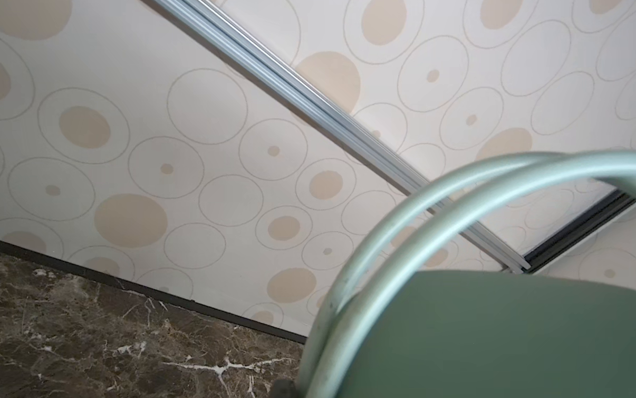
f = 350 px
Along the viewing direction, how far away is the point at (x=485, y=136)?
59.8 cm
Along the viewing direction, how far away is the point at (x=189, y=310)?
63.5 cm
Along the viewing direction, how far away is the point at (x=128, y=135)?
46.7 cm
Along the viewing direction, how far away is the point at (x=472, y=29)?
48.0 cm
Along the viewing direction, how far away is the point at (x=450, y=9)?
45.8 cm
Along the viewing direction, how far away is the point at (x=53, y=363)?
43.7 cm
